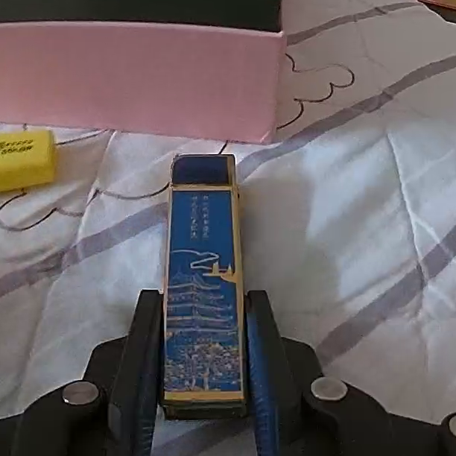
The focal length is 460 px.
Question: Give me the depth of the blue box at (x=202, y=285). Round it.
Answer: 11 cm.

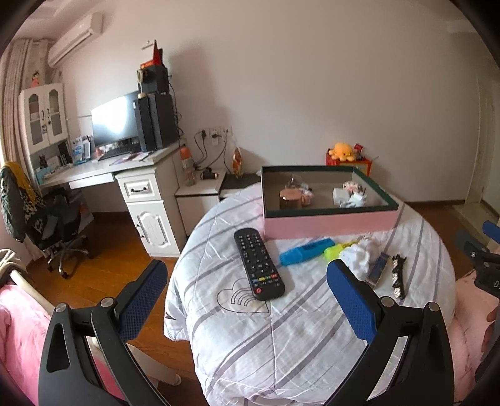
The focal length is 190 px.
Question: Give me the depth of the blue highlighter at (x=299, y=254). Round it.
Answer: 28 cm.

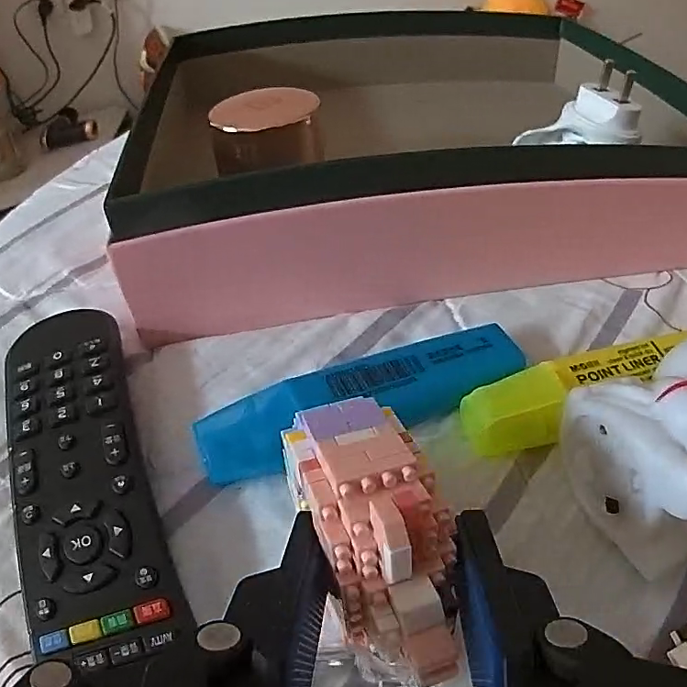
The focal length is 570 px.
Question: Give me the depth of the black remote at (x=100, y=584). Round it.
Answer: 12 cm.

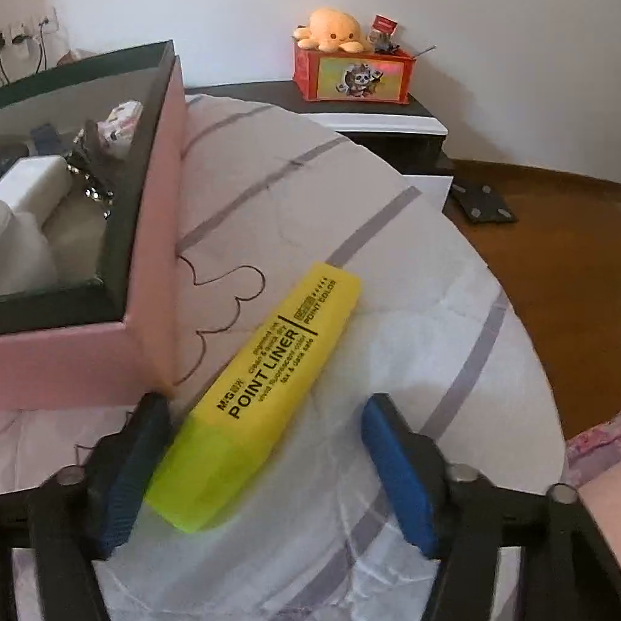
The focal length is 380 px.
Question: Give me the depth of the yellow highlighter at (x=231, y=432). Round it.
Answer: 10 cm.

